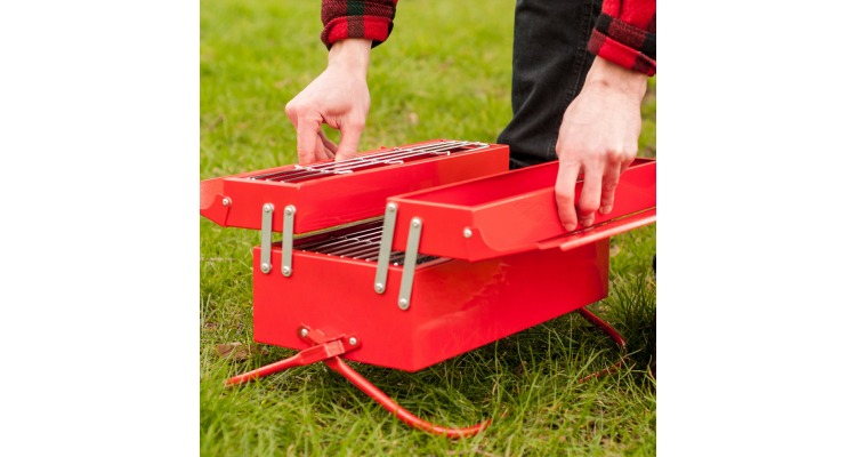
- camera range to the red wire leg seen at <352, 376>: 96.3 cm
